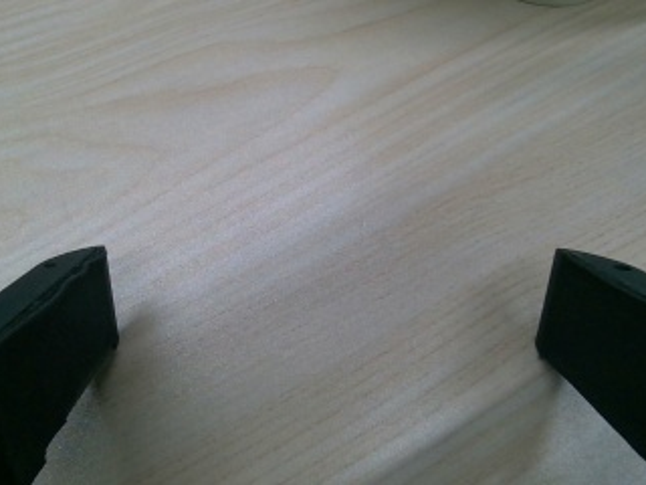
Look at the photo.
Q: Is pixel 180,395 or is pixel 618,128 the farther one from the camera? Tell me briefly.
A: That would be pixel 618,128.
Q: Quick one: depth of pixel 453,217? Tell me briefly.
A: 11.5 centimeters.
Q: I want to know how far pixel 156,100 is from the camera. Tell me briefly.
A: Close to 12.5 centimeters.
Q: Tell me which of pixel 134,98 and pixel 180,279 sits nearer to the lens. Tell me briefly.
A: I'd say pixel 180,279.
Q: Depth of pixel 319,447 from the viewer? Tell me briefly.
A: About 8.9 centimeters from the camera.
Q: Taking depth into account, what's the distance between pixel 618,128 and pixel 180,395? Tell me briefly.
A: Straight line: 13.7 centimeters.
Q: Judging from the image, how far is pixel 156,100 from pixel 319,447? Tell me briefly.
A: Roughly 10.3 centimeters.
